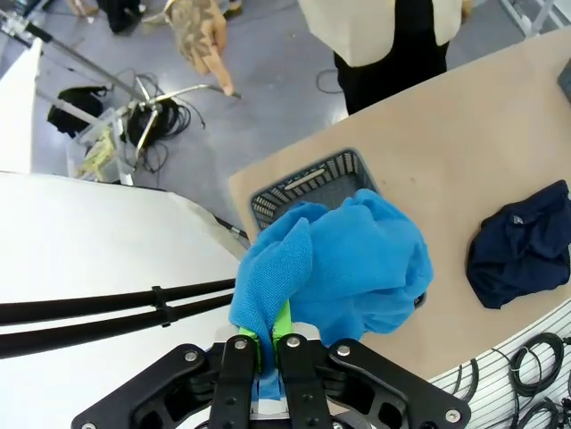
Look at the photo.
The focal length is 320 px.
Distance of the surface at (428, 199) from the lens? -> 620 millimetres
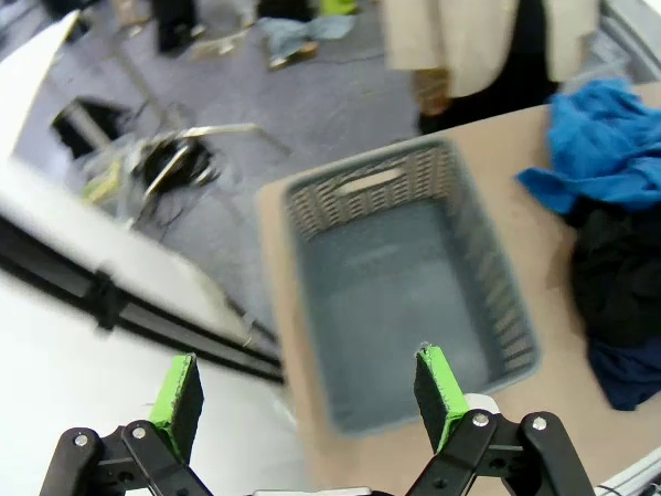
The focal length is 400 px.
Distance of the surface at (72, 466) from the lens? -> 72 millimetres
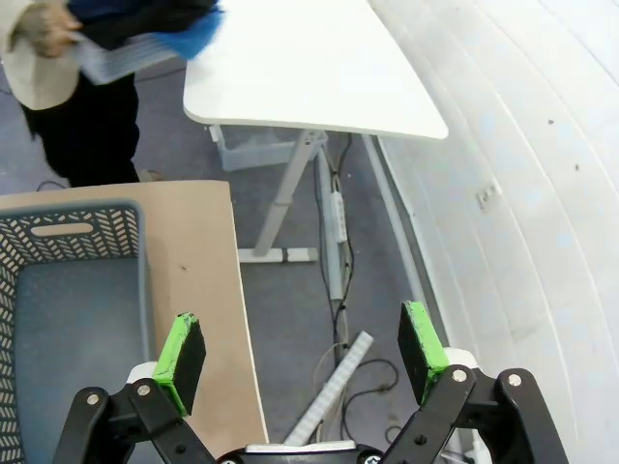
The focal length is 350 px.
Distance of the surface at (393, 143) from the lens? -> 1827 millimetres
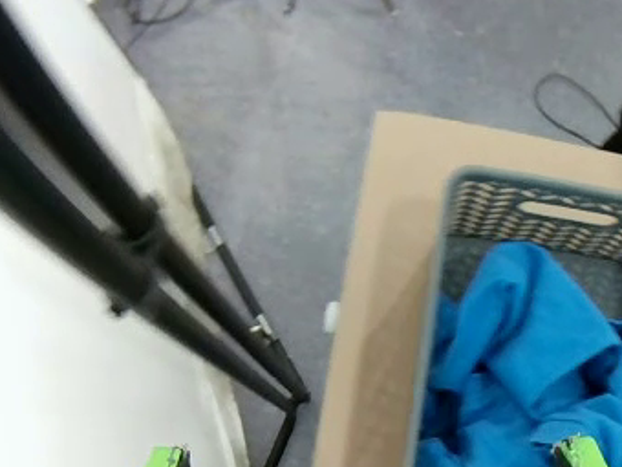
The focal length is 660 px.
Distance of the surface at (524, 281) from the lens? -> 471 millimetres
